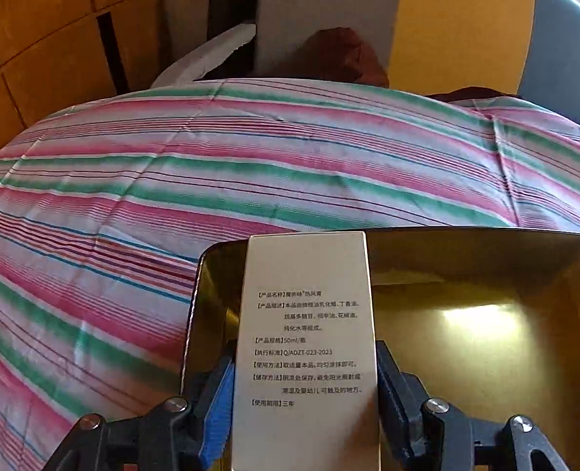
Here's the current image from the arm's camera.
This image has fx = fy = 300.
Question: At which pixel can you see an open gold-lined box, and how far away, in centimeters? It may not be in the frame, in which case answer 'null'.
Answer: (557, 332), 14.7 centimeters

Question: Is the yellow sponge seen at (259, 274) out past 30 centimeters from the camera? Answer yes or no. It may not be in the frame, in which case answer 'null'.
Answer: null

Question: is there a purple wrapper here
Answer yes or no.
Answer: no

